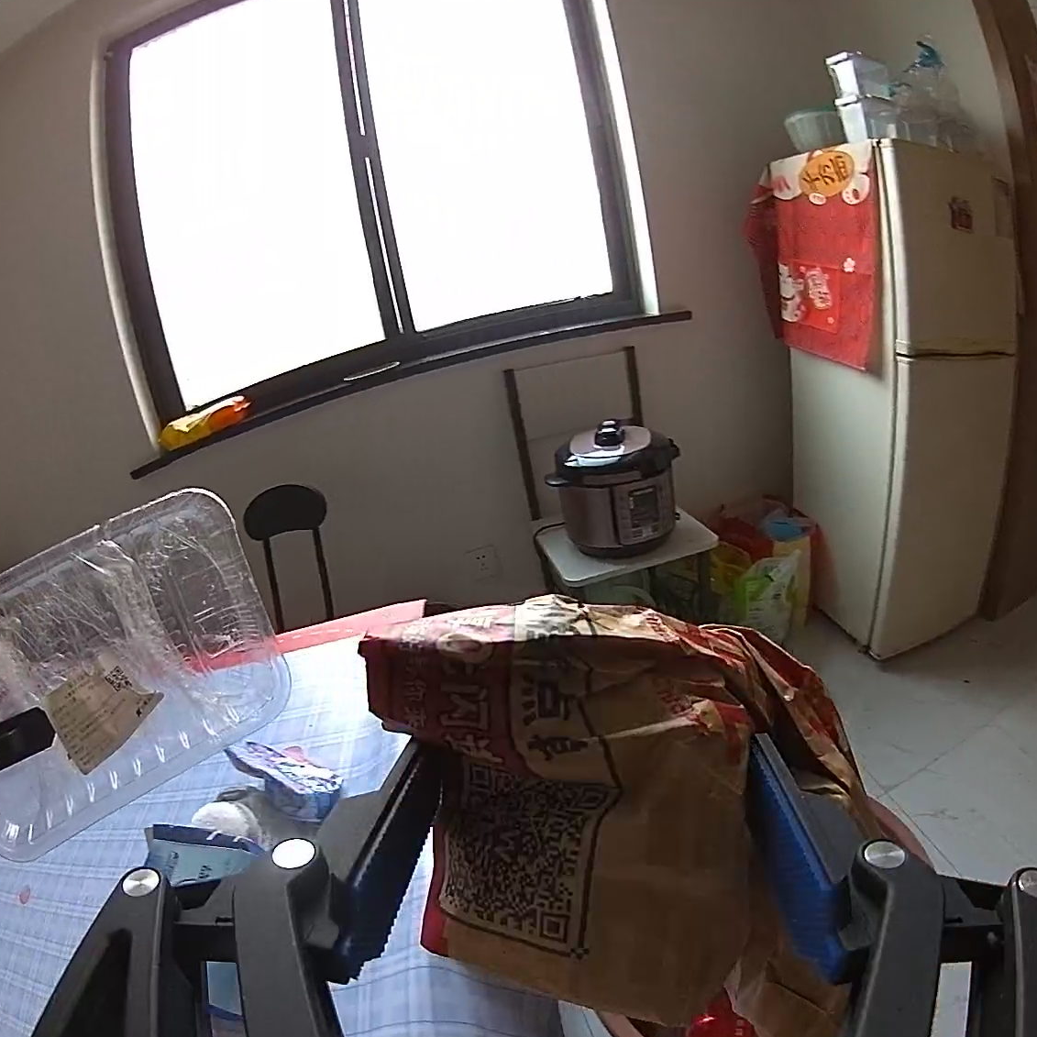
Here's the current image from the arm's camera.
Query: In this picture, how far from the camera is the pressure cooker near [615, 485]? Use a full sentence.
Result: Measured from the camera, the pressure cooker near [615, 485] is 47.2 inches away.
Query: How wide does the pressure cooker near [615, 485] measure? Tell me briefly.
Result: Width-wise, the pressure cooker near [615, 485] comes in at 11.2 inches.
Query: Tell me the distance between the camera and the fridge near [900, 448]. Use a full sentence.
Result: As far as I can tell, the fridge near [900, 448] is 44.8 inches from the camera.
